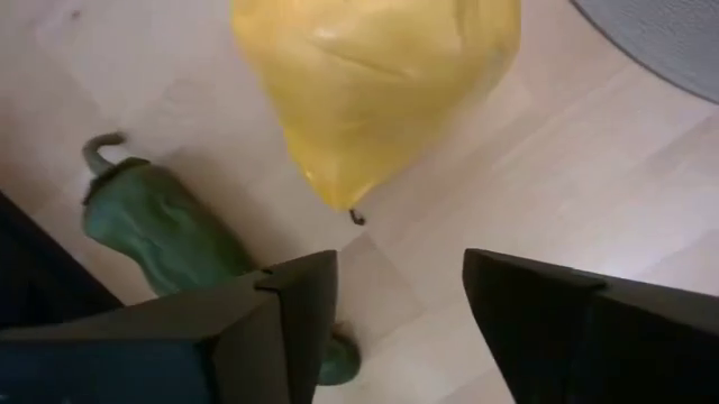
Quick one: depth of point (321, 130)?

~15.1 cm

From where this photo was taken, how far away is point (673, 88)?

~15.0 cm

Give me the direct distance from point (453, 195) to point (540, 194).

~3.9 cm

Is point (543, 115) nearer than 40 cm to the camera or not? Answer yes or no.

Yes

Estimate the camera's range to point (415, 129).

~15.3 cm

What is the distance between the camera and point (540, 194)?

~16.0 cm

If I drew a straight line from point (415, 129) to point (543, 115), how long would it be?

~5.4 cm

What's the depth to point (453, 195)?

~16.2 cm

